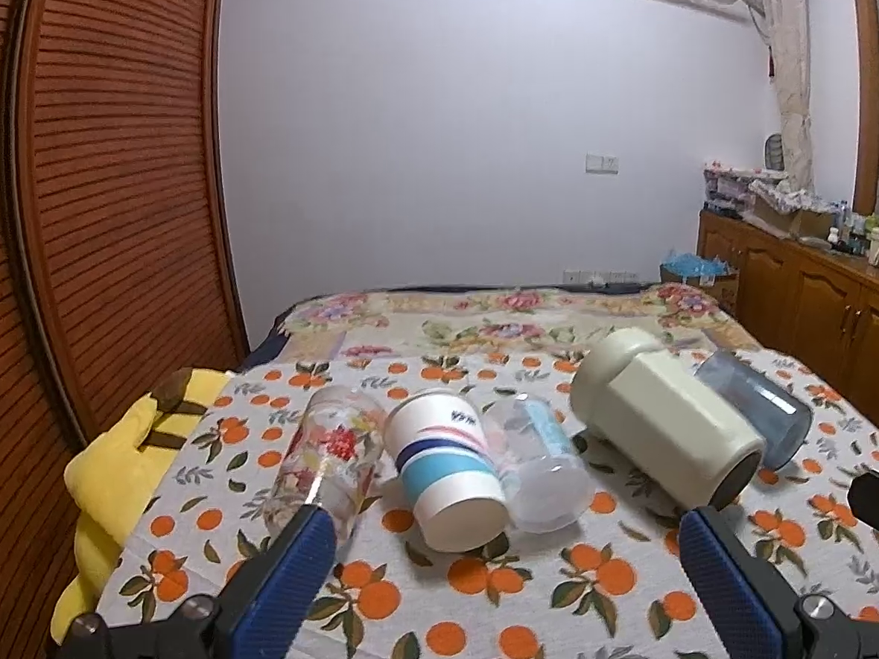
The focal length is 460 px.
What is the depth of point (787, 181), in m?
1.779
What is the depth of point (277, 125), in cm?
167.3
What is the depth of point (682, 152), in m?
2.025
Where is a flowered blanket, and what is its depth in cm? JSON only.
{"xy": [498, 322], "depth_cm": 127.8}
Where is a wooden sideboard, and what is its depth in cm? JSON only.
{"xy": [848, 315], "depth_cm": 127.9}
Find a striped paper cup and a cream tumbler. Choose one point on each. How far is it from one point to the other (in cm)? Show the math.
Striped paper cup: at (446, 471), depth ~ 24.6 cm
Cream tumbler: at (666, 423), depth ~ 27.9 cm
Offset across the image ~ 13.6 cm
Depth offset = 27.9 - 24.6 = 3.3 cm
Straight-line distance = sqrt(offset across the image**2 + depth offset**2) = sqrt(13.6**2 + 3.3**2) = 14.0 cm
